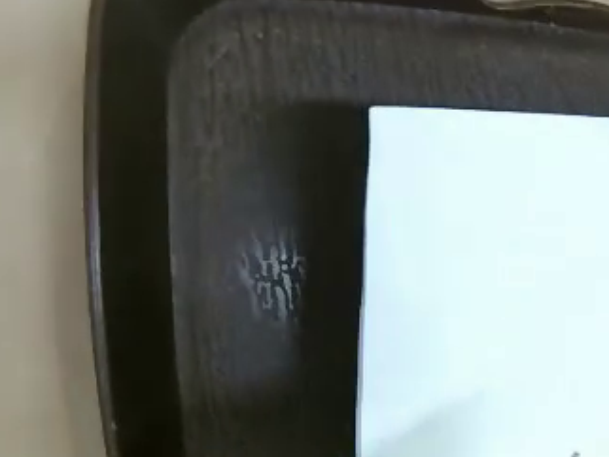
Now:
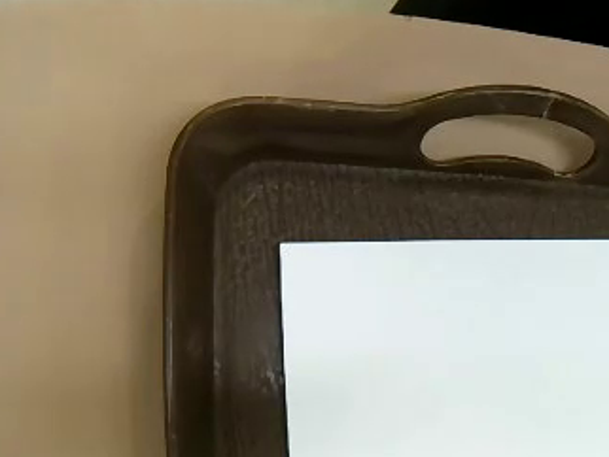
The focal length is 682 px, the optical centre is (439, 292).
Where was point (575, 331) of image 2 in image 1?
out of view
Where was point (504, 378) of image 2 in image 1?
[579, 308]
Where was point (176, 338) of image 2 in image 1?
[108, 271]
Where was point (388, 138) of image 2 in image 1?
out of view
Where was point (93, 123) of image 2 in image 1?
out of view
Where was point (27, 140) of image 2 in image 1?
out of view
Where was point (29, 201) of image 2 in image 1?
out of view
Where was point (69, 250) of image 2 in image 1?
out of view
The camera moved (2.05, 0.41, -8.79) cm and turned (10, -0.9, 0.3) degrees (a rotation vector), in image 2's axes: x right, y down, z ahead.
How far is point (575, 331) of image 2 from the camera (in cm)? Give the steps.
Match in image 1: out of view, so can't triangulate
Depth by eye ≈ 31.6 cm
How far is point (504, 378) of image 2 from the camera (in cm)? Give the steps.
Match in image 1: (579, 308)
Lens distortion: small
With the camera's turn undone = (579, 308) rotated by (-10, 0.9, -0.3) degrees = (593, 428)
Parallax in x = 593 − 504 = 89 px
Pixels from centre = 593 − 439 = 154 px
Depth = (focal length × move right − pixels from centre × move ahead) / parallax = (682 × 2.05 − 154 × (-8.79)) / 89 = (1398.1 − (-1353.66)) / 89 = 2751.76 / 89 = 30.9 cm
